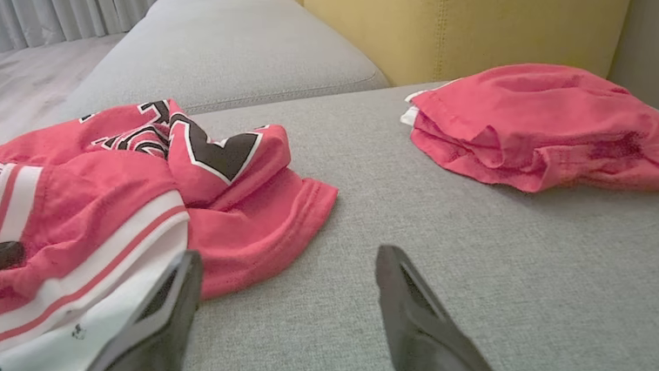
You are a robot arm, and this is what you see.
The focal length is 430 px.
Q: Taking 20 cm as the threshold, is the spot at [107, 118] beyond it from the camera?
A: Yes.
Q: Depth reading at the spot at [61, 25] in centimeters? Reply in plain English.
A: The distance between the lens and the spot at [61, 25] is 331.4 cm.
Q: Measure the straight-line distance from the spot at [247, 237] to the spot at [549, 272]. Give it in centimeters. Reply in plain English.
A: A string stretched from the spot at [247, 237] to the spot at [549, 272] would measure 16.2 cm.
